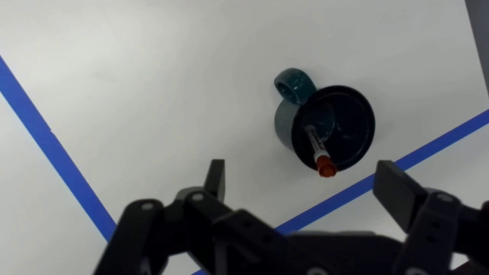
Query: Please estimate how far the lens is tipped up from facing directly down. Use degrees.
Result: ~16°
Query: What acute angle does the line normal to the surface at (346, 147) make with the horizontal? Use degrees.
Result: ~6°
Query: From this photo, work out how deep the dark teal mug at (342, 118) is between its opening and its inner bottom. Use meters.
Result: ~0.08 m
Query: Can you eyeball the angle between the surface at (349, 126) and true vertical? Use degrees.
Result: ~7°
